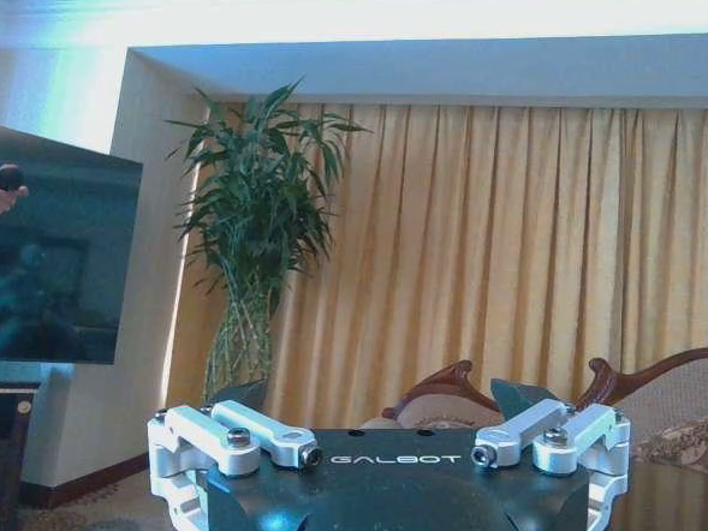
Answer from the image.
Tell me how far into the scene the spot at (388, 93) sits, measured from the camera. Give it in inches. Its depth is about 105.3 in.
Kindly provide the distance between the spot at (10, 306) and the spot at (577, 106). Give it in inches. Approximately 115.4 in.
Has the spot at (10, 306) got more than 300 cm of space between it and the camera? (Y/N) N.
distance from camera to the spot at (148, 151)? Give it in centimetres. It's 262.6 cm away.
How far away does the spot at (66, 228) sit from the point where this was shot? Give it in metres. 2.036 m, roughly.
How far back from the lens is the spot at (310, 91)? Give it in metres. 2.760 m or so.
